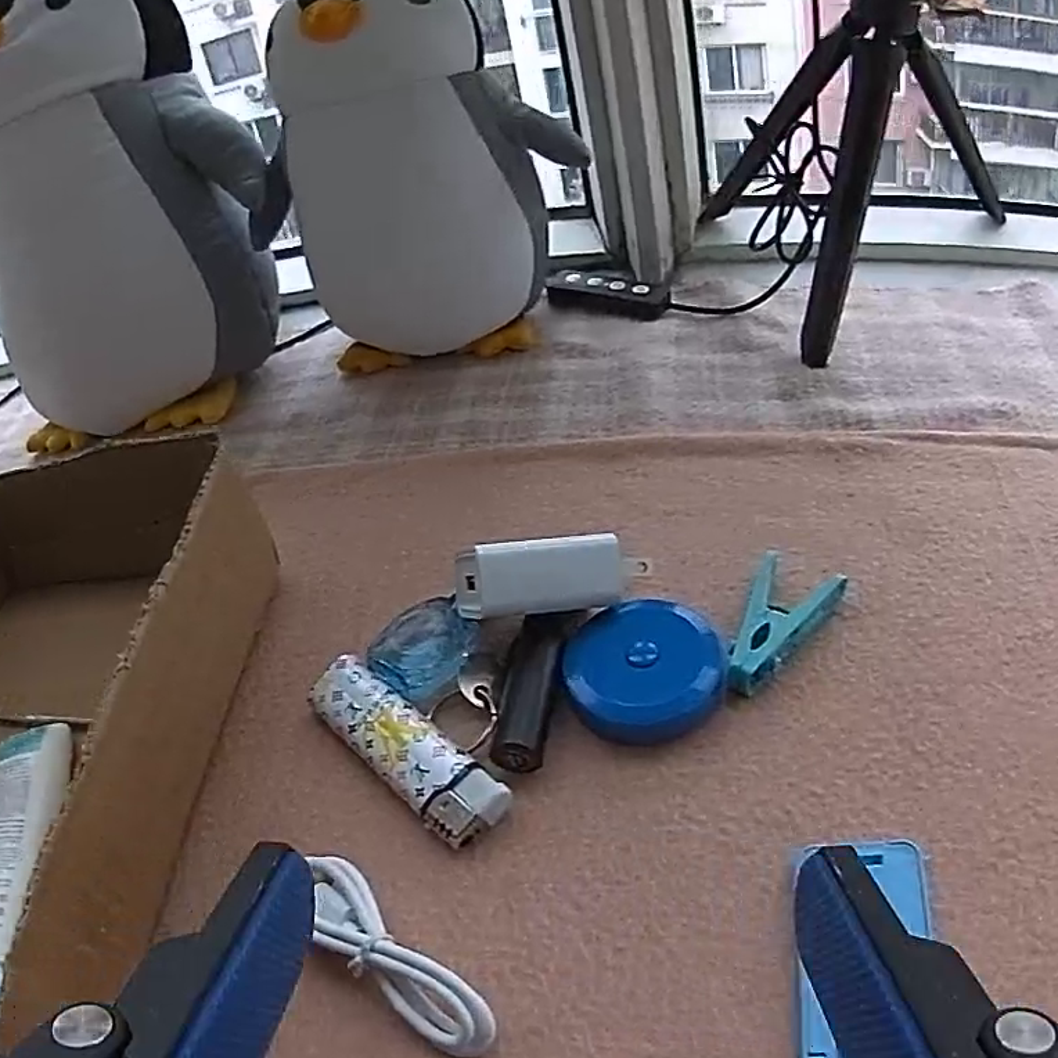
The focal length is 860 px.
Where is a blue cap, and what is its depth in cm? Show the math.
Pixel: (643, 668)
Endpoints: (562, 671), (724, 671)
Size in pixels = 724 - 562 = 162 px
True size ~ 5.0 cm
Depth = focal length * true size / size in pixels = 860 * 5.0 / 162 = 26.5 cm
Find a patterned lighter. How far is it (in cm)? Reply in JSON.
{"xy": [459, 799], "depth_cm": 24.3}
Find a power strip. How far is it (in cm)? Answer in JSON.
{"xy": [604, 287], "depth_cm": 44.0}
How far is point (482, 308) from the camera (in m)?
0.407
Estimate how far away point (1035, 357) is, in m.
0.368
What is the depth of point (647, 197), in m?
0.414
